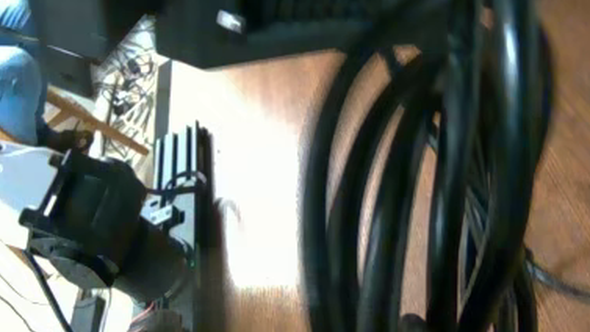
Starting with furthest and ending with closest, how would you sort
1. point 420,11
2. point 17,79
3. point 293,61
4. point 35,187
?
point 17,79 > point 293,61 > point 35,187 > point 420,11

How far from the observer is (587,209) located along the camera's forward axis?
34.6 cm

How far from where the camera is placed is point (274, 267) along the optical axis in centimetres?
45.0

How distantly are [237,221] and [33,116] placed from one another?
128.6 cm

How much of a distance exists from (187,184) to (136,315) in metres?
0.139

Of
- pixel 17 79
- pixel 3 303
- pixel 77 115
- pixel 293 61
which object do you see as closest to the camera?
pixel 293 61

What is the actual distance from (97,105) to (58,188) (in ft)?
7.542

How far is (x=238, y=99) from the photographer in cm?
61.5

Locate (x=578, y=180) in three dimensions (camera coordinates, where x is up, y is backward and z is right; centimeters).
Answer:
(-1.1, -36.0, 20.1)

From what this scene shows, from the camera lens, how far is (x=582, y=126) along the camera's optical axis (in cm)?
38.0

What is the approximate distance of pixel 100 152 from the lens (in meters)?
2.018

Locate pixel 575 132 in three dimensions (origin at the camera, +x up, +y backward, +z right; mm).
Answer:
(25, -381, 211)

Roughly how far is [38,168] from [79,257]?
0.231 feet

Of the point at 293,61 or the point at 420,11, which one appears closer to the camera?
the point at 420,11

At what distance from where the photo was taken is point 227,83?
644 mm

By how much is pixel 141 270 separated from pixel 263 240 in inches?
4.47

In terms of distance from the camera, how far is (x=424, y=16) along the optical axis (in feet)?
0.441

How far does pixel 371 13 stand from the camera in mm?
142

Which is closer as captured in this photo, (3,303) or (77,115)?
(77,115)

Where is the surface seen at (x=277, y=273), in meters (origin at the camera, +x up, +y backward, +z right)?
(-0.093, -0.444, -0.015)

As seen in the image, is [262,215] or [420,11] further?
[262,215]

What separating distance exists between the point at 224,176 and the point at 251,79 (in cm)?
14.1

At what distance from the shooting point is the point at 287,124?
0.547 meters
